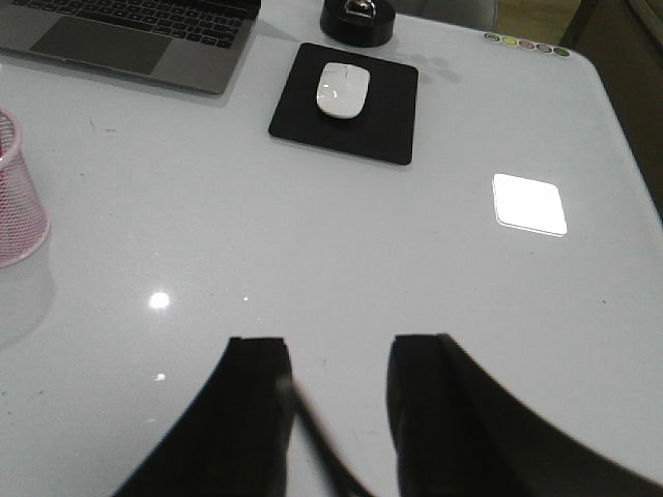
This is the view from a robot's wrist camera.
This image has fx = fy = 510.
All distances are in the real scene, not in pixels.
Measure the spot at (394, 33) to the spot at (555, 207), straight line. Answer: Around 36.4cm.
If you stretched a string from the spot at (543, 130) straight to the spot at (651, 94), how long would it be? Answer: Somewhere around 73.3cm.
At what distance from the camera does the spot at (555, 207) appear? Answer: It's roughly 56.4cm from the lens.
The spot at (639, 107) — depth? Answer: It's 121.9cm away.
Need depth of the spot at (543, 130) from the camera. Answer: Roughly 65.5cm.
From the camera's point of view, is the spot at (192, 95) or the spot at (394, 33) farther away? Answer: It would be the spot at (394, 33).
Please compare the spot at (37, 92) and the spot at (651, 94) and say which is nearer to the camera. Answer: Going with the spot at (37, 92).
need distance the spot at (639, 107) to the spot at (192, 95) Answer: 110.3cm or so.
